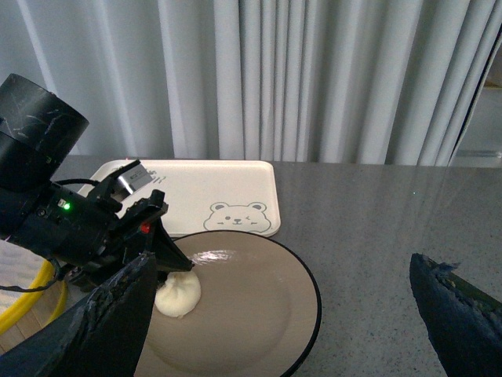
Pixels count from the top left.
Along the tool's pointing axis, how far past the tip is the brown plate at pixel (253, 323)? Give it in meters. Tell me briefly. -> Still 0.15 meters.
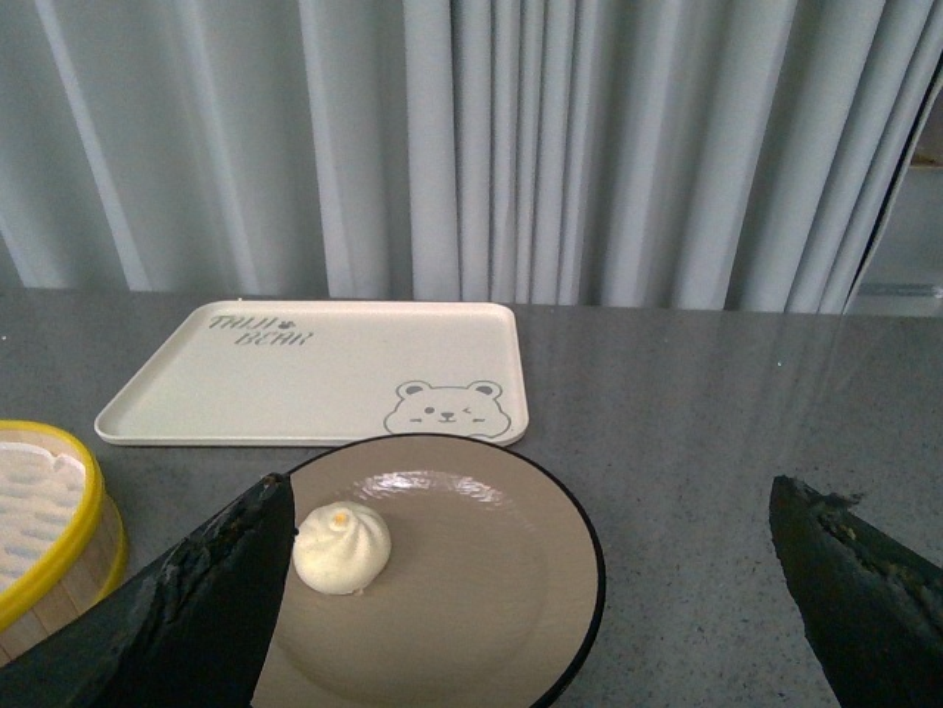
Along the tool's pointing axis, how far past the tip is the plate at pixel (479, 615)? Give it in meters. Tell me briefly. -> Still 0.14 meters.
